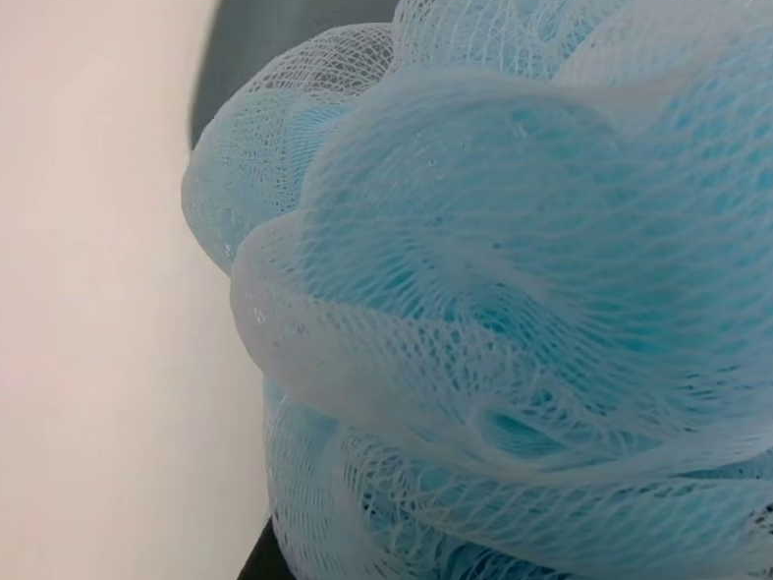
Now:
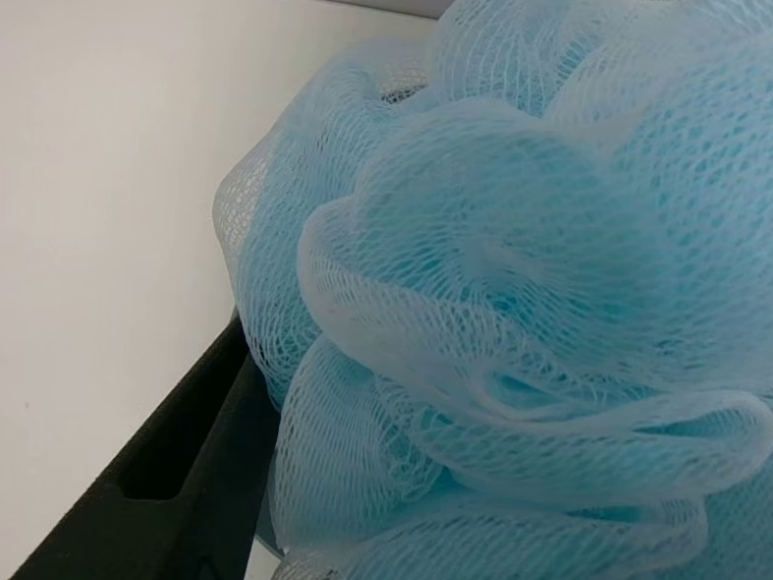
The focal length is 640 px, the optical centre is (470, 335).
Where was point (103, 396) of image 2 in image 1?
[109, 170]
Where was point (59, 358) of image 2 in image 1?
[71, 143]
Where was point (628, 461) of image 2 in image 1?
moved
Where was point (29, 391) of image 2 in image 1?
[50, 171]
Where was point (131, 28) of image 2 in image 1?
out of view
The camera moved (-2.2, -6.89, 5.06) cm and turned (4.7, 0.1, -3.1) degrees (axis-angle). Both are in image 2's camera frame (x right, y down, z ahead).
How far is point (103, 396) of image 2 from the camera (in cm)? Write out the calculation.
Match in image 1: (109, 170)
Lens distortion: small
Corrected for the turn = (109, 170) rotated by (-4.7, -0.1, 3.1) degrees = (122, 206)
Disparity in y = 206 − 396 = -190 px
Pixels from centre = 206 − 335 = -129 px
Depth = (focal length × move down − pixels from centre × move ahead) ÷ disparity = (640 × (-6.89) − (-129) × 5.06) ÷ (-190) = (-4409.6 − (-652.74)) ÷ (-190) = -3756.86 ÷ (-190) = 19.8 cm
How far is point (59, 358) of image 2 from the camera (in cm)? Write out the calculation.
Match in image 1: (71, 143)
Lens distortion: small
Corrected for the turn = (71, 143) rotated by (-4.7, -0.1, 3.1) degrees = (88, 178)
Disparity in y = 178 − 358 = -180 px
Pixels from centre = 178 − 335 = -157 px
Depth = (focal length × move down − pixels from centre × move ahead) ÷ disparity = (640 × (-6.89) − (-157) × 5.06) ÷ (-180) = (-4409.6 − (-794.42)) ÷ (-180) = -3615.18 ÷ (-180) = 20.1 cm
